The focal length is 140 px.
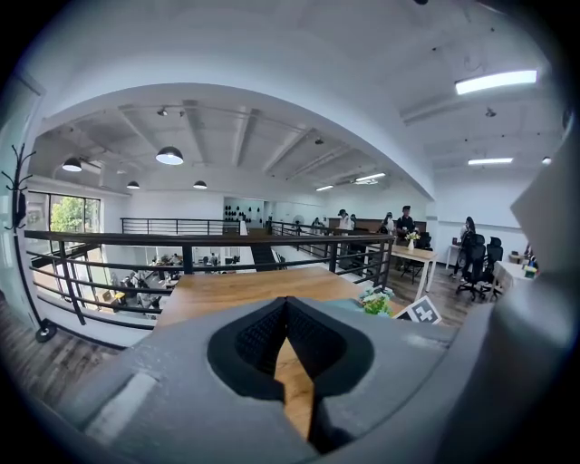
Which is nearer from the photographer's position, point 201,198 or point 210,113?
point 210,113

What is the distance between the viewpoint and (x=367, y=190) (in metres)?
5.725

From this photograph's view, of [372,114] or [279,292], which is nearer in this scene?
[279,292]

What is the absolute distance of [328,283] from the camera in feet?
2.733

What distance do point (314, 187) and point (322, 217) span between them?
1.816m

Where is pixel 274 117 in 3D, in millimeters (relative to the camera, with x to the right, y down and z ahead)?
(-348, -2818, 2842)

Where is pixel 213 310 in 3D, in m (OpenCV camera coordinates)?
(-0.310, 0.333, 0.481)

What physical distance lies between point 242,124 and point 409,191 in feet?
20.577

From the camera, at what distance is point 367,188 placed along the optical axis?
5726mm

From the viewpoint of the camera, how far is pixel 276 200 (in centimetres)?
735.3

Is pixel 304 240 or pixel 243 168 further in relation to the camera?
pixel 243 168

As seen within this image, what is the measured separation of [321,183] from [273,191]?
2697 mm

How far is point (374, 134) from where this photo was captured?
148.9 cm

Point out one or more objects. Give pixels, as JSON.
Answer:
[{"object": "flower", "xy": [375, 303]}]

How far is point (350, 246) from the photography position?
293.3 centimetres

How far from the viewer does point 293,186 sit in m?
7.485

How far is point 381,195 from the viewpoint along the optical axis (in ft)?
16.982

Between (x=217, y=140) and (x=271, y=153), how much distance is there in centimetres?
212.9
